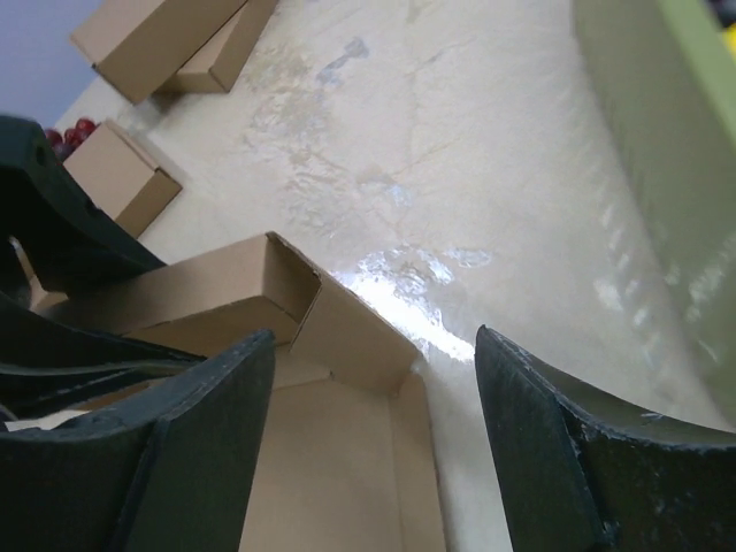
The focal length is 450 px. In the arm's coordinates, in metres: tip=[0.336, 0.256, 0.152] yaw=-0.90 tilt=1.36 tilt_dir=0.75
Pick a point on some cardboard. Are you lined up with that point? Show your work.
Cardboard: at (213, 69)
Spot straight below the gripper: (457, 412)
Gap right in the picture ~ -0.203 m
Gap up in the picture ~ 0.331 m
Picture right, in the arm's axes = (cos(yaw), sin(yaw)) = (cos(-0.90), sin(-0.90)) = (0.622, -0.783)
Picture up, in the arm's axes = (-sin(yaw), cos(yaw)) = (0.783, 0.622)
Move = gap right * picture right + gap up * picture up = -0.203 * (0.622, -0.783) + 0.331 * (0.783, 0.622) = (0.133, 0.365) m
Target = tip + move = (0.336, 0.256) + (0.133, 0.365) = (0.469, 0.621) m
Distance to move = sqrt(0.133**2 + 0.365**2) = 0.388 m
Lined up (within 0.02 m)? 0.388 >= 0.02, so no
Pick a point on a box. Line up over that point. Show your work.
Box: at (346, 482)
Spot straight below the gripper: (457, 412)
Gap right in the picture ~ -0.069 m
Gap up in the picture ~ -0.036 m
Picture right, in the arm's axes = (cos(yaw), sin(yaw)) = (cos(-0.90), sin(-0.90)) = (0.622, -0.783)
Picture up, in the arm's axes = (-sin(yaw), cos(yaw)) = (0.783, 0.622)
Move = gap right * picture right + gap up * picture up = -0.069 * (0.622, -0.783) + (-0.036) * (0.783, 0.622) = (-0.071, 0.032) m
Target = tip + move = (0.336, 0.256) + (-0.071, 0.032) = (0.265, 0.288) m
Distance to move = sqrt((-0.071)**2 + 0.032**2) = 0.078 m
Lined up before the move (within 0.02 m)? 0.078 >= 0.02, so no
